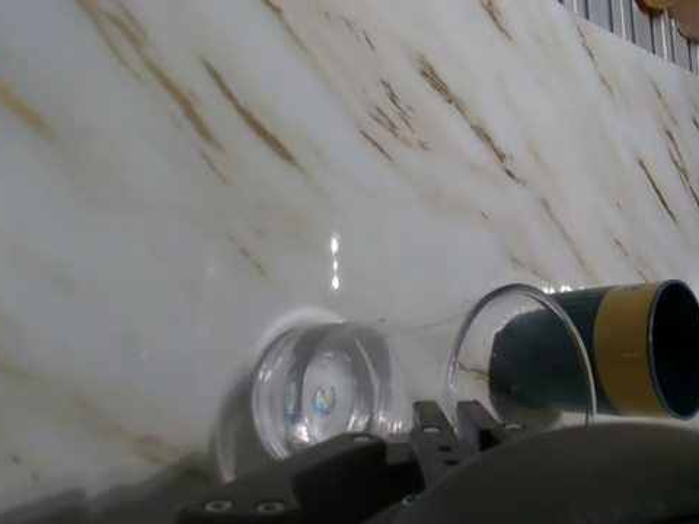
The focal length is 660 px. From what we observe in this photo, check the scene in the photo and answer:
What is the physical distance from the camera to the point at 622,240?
0.581m

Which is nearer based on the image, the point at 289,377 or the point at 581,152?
the point at 289,377

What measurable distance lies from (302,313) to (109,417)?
0.355ft

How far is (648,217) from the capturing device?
620mm

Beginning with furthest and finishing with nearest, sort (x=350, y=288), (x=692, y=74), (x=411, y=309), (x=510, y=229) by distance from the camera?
(x=692, y=74), (x=510, y=229), (x=411, y=309), (x=350, y=288)

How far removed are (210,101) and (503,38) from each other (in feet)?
0.878

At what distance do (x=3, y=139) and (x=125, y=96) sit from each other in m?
0.056

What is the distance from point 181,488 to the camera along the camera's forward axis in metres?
0.283

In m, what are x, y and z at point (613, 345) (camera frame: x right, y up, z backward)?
(0.150, -0.048, -0.379)

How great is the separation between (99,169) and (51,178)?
0.020m

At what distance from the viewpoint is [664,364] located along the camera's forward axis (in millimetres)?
433

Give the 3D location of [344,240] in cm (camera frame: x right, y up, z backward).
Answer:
(-0.3, 1.2, -36.3)

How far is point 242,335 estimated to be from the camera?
1.026ft

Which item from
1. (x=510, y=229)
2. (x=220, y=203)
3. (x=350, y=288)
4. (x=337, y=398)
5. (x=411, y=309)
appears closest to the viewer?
(x=220, y=203)

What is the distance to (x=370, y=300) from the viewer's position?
37.2 centimetres

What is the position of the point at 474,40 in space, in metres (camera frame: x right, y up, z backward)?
(0.088, 0.157, -0.468)

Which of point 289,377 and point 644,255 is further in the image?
point 644,255

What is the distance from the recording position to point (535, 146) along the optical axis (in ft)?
1.657

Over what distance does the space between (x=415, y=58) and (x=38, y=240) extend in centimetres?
26.3

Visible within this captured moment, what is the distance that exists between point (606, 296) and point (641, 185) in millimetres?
262

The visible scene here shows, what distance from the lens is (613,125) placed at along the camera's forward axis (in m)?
0.596

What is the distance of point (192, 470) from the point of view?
288mm

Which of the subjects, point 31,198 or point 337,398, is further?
point 337,398
